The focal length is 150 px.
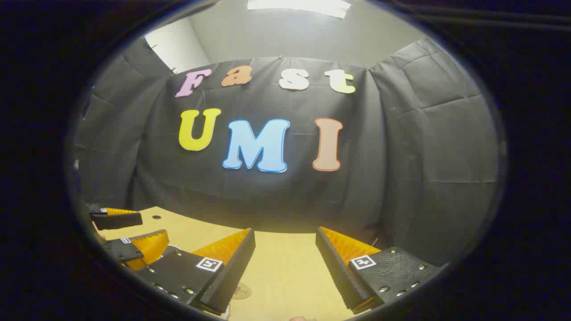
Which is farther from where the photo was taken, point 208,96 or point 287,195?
point 208,96

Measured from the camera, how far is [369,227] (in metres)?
0.632

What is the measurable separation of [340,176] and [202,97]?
3.469 feet

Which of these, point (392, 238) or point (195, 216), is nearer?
point (392, 238)

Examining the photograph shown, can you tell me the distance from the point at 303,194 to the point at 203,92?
1.034 meters

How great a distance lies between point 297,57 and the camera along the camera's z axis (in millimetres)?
813

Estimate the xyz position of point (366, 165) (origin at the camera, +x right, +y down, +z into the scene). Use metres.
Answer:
(0.419, 0.004, 0.659)

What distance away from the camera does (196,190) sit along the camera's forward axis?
731mm

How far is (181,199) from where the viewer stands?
0.719m

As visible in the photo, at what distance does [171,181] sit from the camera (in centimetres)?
71.4

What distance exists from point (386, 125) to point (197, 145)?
1.155 meters

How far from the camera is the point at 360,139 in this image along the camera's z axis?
26.86 inches

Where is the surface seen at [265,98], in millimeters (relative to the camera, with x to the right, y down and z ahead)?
(-124, -448, 766)

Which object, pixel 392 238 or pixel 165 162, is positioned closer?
pixel 392 238

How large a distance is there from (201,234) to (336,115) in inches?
38.17

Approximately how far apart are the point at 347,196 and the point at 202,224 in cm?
77.1

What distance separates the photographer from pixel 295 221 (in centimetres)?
68.5

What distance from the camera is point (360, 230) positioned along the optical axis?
0.636 metres

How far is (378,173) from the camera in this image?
651 mm

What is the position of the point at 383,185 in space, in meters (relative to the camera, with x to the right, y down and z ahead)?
(0.535, 0.129, 0.644)

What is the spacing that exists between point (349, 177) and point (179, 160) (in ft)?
3.304
